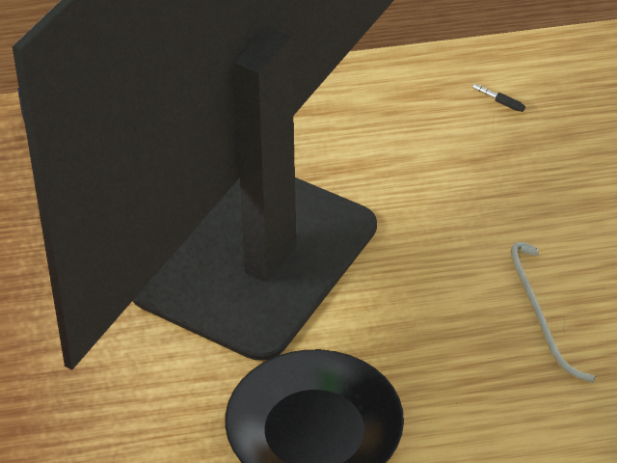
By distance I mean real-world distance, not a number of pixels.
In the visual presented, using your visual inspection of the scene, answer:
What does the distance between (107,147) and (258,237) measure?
317mm

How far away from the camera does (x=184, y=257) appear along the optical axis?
184.6 cm

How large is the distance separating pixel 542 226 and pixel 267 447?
0.382 m

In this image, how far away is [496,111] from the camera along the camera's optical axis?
1.996 metres

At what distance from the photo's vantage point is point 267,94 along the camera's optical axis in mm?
1657

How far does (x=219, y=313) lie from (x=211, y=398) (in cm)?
9.4

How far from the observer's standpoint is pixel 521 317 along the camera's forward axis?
1.802 metres

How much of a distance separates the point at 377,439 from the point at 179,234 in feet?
0.830

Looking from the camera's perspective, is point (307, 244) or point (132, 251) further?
point (307, 244)

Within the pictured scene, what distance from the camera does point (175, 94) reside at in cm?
156.3

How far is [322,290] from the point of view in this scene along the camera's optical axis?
1814mm

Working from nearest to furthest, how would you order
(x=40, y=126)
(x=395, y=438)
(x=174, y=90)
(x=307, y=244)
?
(x=40, y=126) < (x=174, y=90) < (x=395, y=438) < (x=307, y=244)

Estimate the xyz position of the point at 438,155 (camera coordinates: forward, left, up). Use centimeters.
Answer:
(195.2, -13.3, 7.8)

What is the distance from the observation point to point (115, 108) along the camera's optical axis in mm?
1480

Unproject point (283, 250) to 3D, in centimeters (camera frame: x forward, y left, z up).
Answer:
(182.9, 2.4, -1.8)

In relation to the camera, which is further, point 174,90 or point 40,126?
point 174,90

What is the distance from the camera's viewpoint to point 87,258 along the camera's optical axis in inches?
60.39

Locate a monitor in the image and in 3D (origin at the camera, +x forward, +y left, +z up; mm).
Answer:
(170, 151), at (1594, 116, 67)
